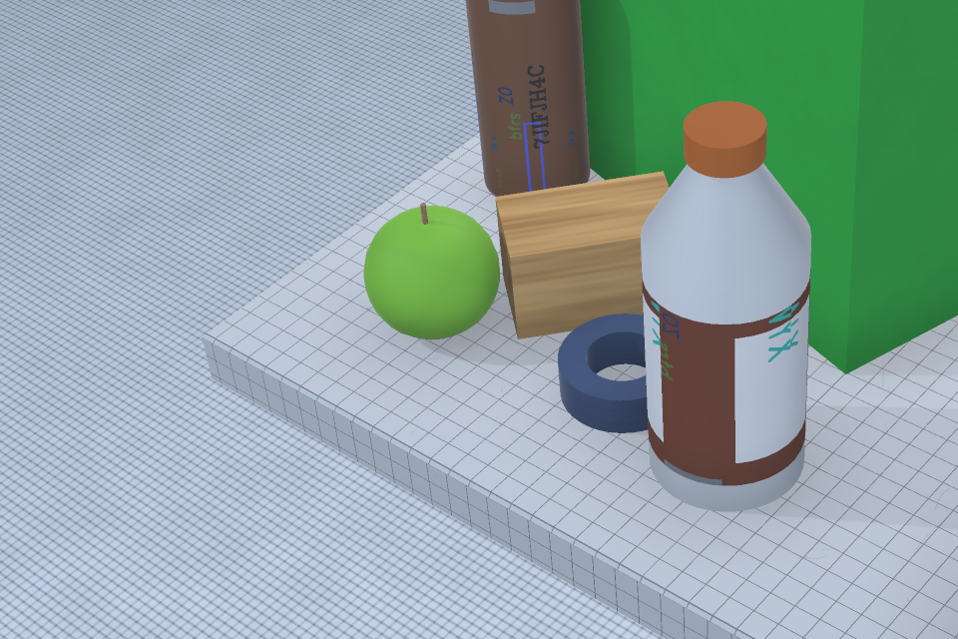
which is nearer, the block at (575, 251) or the bottle at (725, 319)
Answer in a sentence.

The bottle is nearer the lens.

I'm wondering how far the block at (575, 251) is from point (743, 492). Tell me briefly.

Roughly 5.5 inches.

What is the depth value of point (466, 124)? Answer in a sentence.

I'd estimate 87.4 inches.

I need the actual distance from point (860, 299) to the bottle at (725, 319), not the on-screen one. Tell me briefly.

Best guess: 4.8 inches.

Range to point (419, 326)? Tell me briefly.

Roughly 33.4 inches from the viewpoint.

What distance is there between point (466, 124) and point (246, 131)? Answer in a sentence.

The distance is about 10.2 inches.

Range to point (170, 108)? Tell me briefly.

Depth: 90.6 inches.

checking depth order, point (246, 131) or point (743, 492) nearer the camera? Answer in a sentence.

The closer one is point (743, 492).

